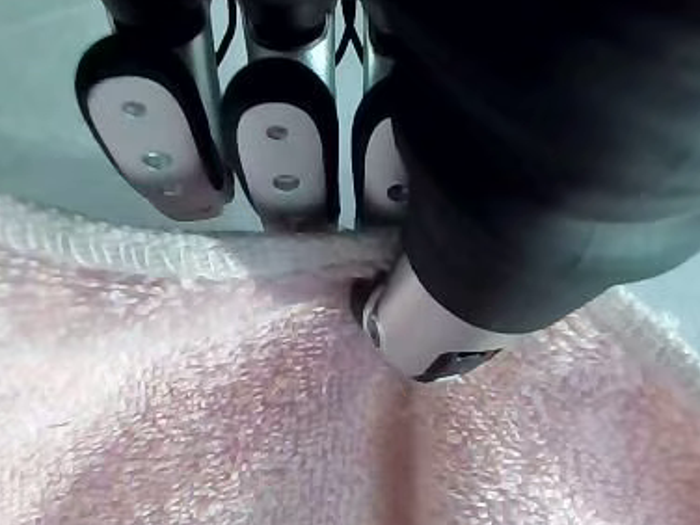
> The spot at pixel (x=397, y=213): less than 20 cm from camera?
yes
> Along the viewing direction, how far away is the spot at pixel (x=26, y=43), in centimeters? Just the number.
21.0
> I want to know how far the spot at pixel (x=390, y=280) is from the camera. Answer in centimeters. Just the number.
10.6
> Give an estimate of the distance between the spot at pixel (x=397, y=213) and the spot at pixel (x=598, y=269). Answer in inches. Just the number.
1.7
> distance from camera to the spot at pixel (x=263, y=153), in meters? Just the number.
0.107
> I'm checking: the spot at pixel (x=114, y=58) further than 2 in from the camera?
yes
